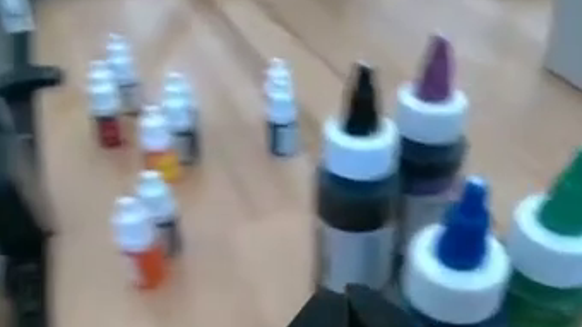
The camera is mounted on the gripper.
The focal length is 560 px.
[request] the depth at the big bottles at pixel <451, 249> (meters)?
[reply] 0.147 m
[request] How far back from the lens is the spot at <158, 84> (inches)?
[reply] 17.6 in
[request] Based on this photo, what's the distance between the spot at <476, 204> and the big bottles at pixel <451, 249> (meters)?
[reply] 0.014 m
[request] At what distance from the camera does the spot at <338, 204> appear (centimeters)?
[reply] 20.8 cm
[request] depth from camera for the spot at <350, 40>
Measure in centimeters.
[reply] 51.4 cm
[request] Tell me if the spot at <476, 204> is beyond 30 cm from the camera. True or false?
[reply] false
